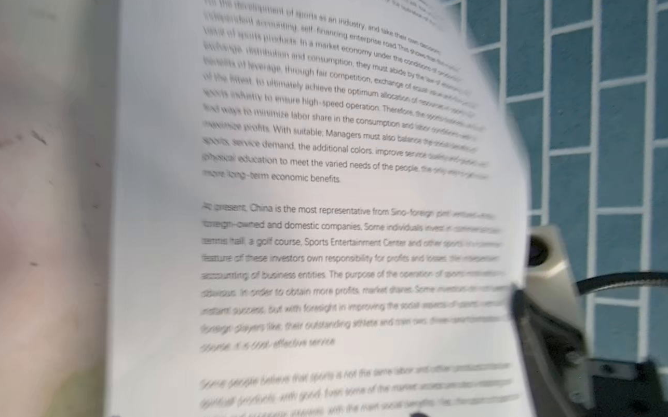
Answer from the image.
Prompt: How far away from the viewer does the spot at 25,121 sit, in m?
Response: About 0.110 m.

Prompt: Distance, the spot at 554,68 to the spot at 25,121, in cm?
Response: About 51.8 cm.

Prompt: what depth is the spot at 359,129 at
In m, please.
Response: About 0.176 m.

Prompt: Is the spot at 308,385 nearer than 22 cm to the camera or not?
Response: Yes.

